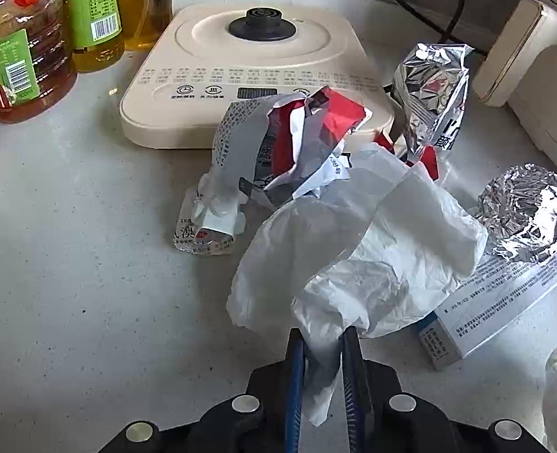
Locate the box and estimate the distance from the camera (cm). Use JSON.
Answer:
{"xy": [501, 308], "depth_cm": 13.3}

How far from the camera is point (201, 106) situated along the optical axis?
0.19m

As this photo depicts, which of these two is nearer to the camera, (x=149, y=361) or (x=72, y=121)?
(x=149, y=361)

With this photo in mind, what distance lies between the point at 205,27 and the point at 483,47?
1.054 ft

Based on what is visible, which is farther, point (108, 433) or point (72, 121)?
point (72, 121)

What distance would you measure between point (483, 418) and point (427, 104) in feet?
0.57

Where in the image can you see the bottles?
(12, 32)

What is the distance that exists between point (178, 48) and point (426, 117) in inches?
7.33

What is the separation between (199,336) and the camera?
0.455 feet

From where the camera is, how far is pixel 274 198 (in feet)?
0.47

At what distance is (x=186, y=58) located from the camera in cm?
22.3

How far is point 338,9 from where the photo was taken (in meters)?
0.32

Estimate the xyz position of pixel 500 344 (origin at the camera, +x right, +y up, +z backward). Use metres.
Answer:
(0.113, -0.060, -0.144)

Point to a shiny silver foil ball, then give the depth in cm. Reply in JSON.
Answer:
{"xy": [529, 212], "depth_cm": 12.1}

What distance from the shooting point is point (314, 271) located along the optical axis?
0.414 ft

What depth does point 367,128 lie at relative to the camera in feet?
0.61

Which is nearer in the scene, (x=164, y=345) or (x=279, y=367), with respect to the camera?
(x=279, y=367)

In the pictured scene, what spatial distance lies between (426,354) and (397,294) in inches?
1.92

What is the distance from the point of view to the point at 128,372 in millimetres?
126

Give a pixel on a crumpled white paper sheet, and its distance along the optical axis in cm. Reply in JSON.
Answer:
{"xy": [377, 251], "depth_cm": 11.7}

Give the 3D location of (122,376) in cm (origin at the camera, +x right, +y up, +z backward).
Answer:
(-6.7, -6.0, -12.5)
